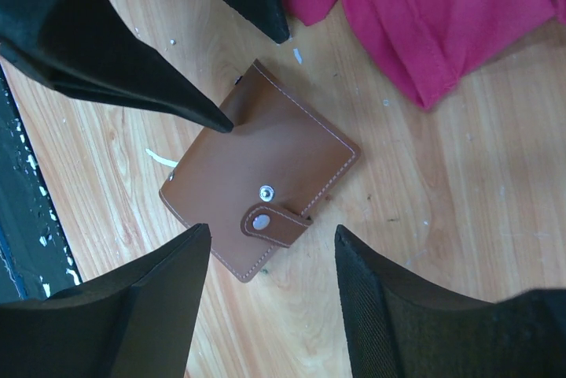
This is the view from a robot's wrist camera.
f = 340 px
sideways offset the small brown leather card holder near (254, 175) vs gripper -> Left 1.0 centimeters.
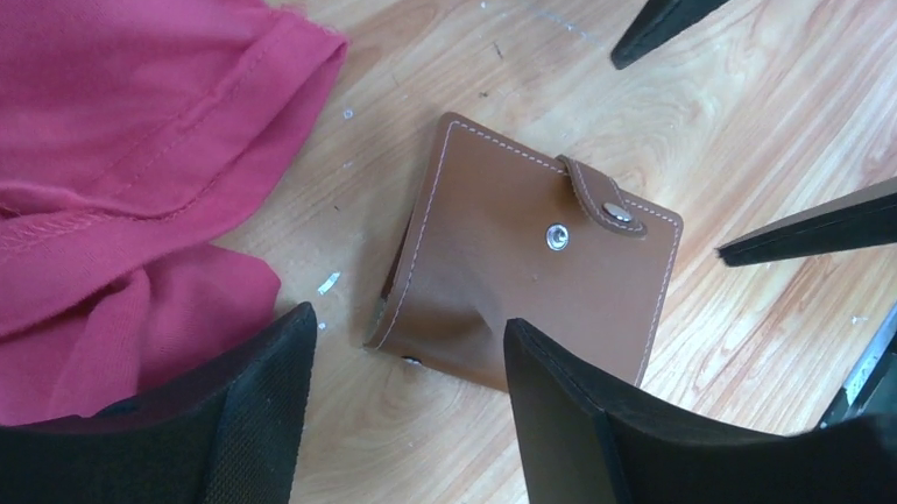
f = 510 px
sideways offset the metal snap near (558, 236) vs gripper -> Right 4.9 centimeters.
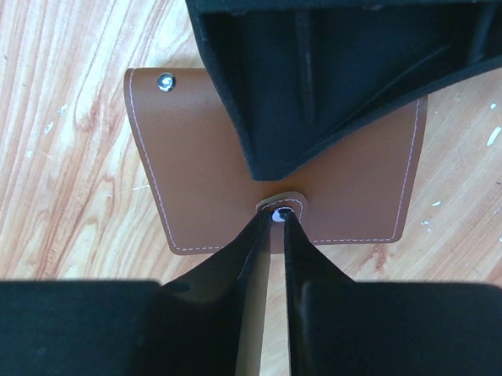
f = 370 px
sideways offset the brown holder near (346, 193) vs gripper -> Right 2.9 centimeters.
